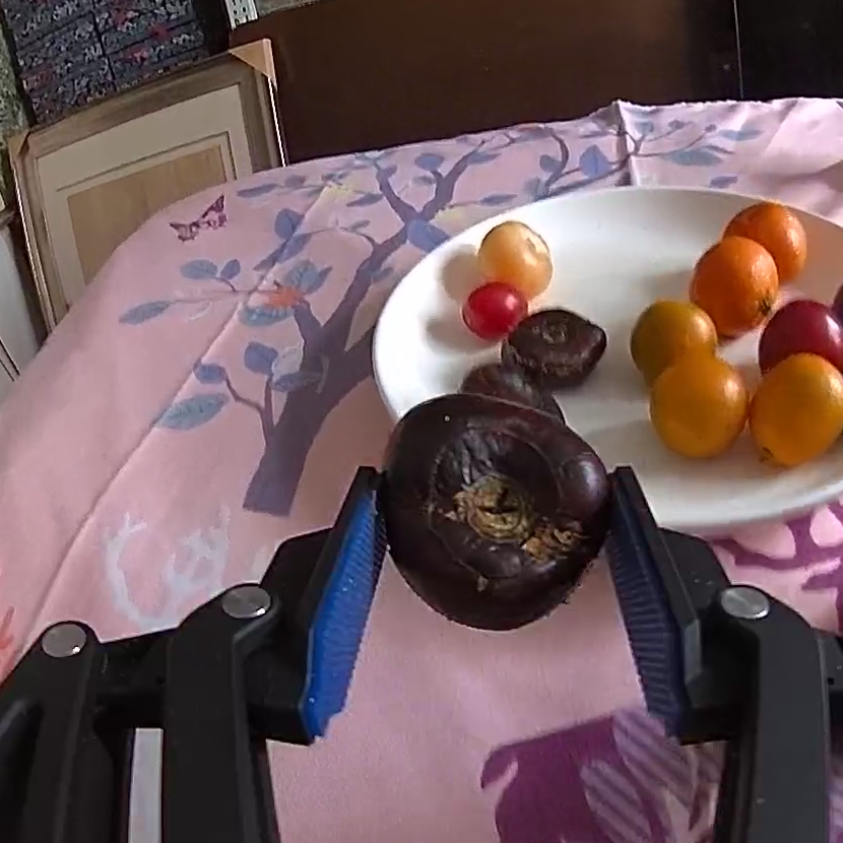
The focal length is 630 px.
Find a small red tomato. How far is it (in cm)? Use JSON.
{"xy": [803, 328], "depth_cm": 22.6}
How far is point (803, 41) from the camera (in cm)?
95.3
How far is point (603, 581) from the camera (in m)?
0.197
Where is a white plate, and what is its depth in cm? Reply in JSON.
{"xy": [629, 251], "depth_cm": 35.7}
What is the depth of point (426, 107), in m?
1.099
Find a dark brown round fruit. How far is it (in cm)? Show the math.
Location: (493, 503)
Edge pixels: (383, 483), (600, 545)
Apparent size = sqrt((600 - 383)^2 + (545 - 483)^2) = 226 px
Physical size: about 4.1 cm
Distance = focal length * physical size / apparent size = 630 * 4.1 / 226 = 11.4 cm
